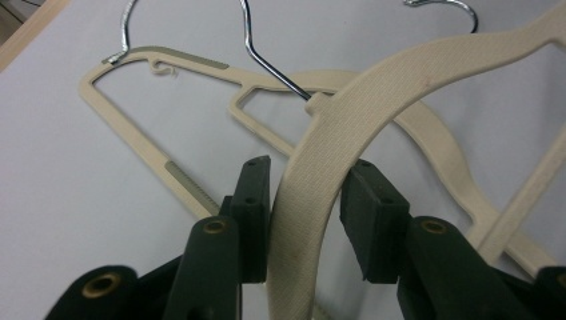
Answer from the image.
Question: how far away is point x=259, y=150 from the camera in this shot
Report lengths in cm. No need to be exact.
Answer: 18 cm

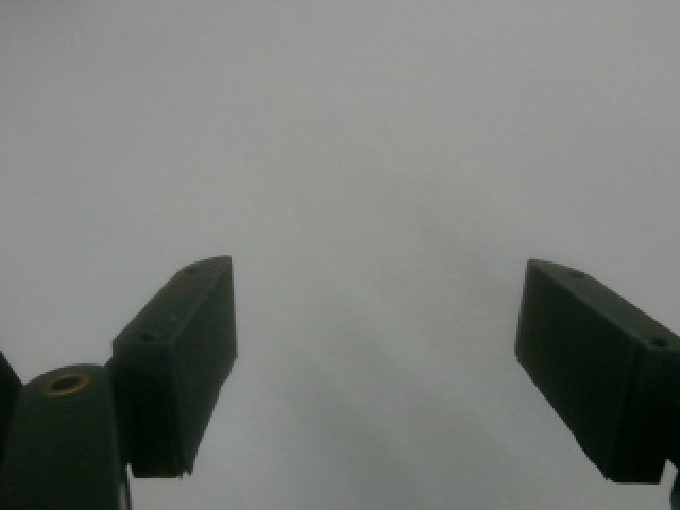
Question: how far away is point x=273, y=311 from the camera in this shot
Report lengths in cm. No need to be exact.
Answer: 19 cm

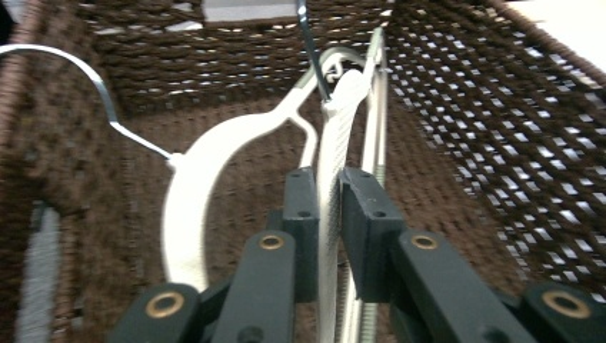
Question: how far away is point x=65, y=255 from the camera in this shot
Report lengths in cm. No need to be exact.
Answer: 13 cm

